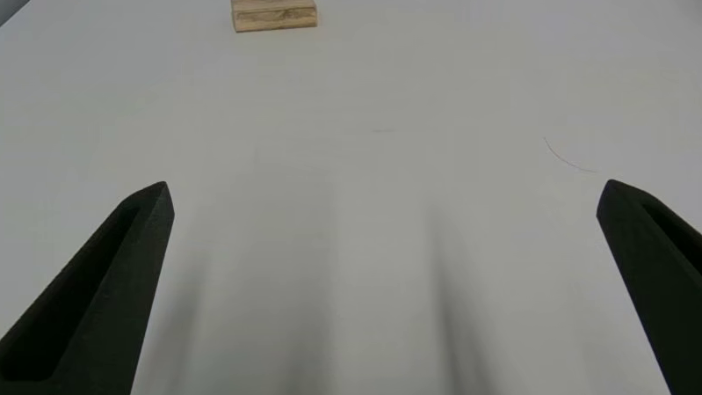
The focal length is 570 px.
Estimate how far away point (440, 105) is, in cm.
34.4
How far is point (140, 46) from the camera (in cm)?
39.7
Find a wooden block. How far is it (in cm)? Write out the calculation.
Location: (272, 13)
Edges: (231, 15), (316, 9)
Apparent size = sqrt((316 - 231)^2 + (15 - 9)^2) = 85 px
Actual size: about 6.2 cm
Distance = focal length * actual size / apparent size = 570 * 6.2 / 85 = 41.6 cm
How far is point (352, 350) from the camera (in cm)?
21.0
